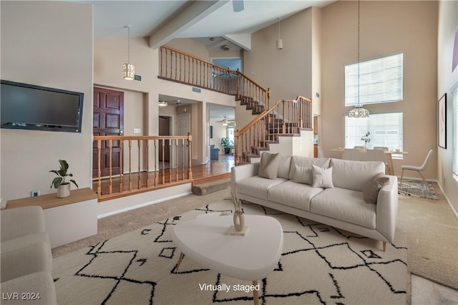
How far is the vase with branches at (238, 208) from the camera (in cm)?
180.8
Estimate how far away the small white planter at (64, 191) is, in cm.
250.2
